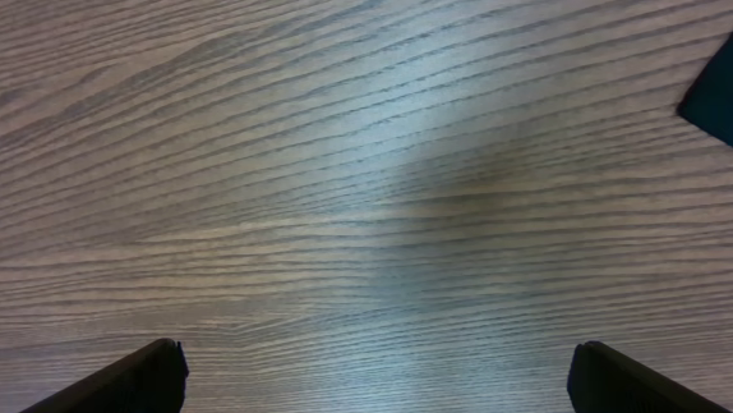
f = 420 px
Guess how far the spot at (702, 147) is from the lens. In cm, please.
22.6 centimetres
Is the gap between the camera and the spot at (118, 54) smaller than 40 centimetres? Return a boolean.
true
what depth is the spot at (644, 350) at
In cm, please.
25.6 centimetres
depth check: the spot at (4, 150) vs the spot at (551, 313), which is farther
the spot at (4, 150)
